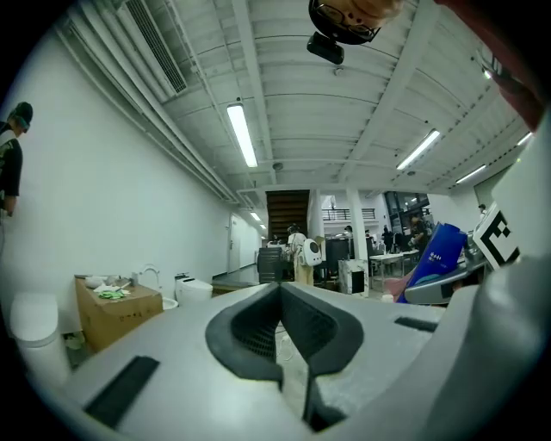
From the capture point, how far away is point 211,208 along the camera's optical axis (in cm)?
317.6

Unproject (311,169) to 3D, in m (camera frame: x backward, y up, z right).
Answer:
(-2.961, 1.177, 0.838)

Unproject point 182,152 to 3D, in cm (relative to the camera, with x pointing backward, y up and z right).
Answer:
(-164.8, 104.1, -148.5)

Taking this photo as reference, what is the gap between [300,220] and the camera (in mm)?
4481

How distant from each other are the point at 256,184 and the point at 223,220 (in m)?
1.517

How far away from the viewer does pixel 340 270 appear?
8.449ft

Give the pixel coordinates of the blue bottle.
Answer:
(436, 260)

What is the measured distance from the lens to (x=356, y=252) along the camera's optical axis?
2.804 meters

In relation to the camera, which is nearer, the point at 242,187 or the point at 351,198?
the point at 351,198

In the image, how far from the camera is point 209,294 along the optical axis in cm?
182.0

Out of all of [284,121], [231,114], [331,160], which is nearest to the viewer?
[231,114]

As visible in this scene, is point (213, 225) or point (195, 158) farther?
point (213, 225)

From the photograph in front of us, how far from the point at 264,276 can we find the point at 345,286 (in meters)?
1.777

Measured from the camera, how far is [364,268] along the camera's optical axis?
2.233m

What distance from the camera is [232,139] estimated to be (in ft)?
6.402

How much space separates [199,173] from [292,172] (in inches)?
84.53

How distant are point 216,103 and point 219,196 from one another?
7.970 ft

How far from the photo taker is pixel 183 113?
135.2 centimetres
